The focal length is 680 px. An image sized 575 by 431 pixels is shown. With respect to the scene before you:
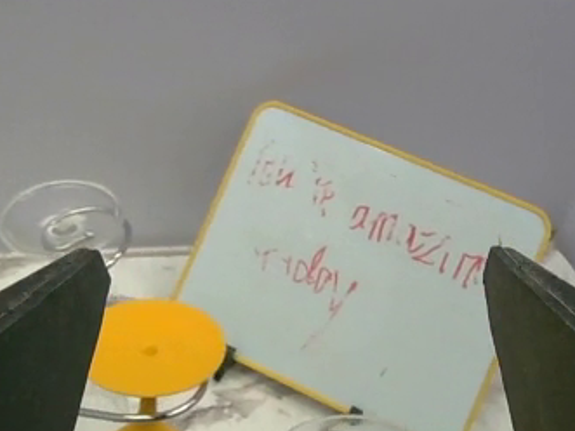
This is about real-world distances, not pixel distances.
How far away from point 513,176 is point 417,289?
1.239 feet

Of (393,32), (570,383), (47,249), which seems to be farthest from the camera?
(393,32)

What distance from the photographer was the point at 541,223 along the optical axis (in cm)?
69.8

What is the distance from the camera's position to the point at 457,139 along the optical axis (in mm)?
924

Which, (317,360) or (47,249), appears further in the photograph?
(317,360)

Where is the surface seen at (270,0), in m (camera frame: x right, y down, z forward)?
(-0.018, -0.226, 0.706)

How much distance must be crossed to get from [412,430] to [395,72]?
0.410 metres

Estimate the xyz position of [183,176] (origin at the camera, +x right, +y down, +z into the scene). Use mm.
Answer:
(-126, -48, 837)

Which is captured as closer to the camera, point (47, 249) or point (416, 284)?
point (47, 249)

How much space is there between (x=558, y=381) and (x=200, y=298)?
68.4cm

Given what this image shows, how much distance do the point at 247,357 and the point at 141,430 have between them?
0.379 m

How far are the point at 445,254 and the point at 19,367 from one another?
2.108ft

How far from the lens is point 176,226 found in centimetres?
89.0

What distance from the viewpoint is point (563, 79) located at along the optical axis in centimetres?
90.1

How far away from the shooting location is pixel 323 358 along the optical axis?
73.8 cm

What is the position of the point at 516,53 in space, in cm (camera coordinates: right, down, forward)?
(29.4, -20.8, 84.6)

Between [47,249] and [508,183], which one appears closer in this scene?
[47,249]

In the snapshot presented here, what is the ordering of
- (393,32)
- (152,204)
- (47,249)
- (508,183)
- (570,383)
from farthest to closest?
(508,183)
(152,204)
(393,32)
(47,249)
(570,383)

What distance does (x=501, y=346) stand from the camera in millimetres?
138

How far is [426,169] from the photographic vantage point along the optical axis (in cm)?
72.7

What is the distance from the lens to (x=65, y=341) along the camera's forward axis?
129mm

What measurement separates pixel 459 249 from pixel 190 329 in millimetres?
417

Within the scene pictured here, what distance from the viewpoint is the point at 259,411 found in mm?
740
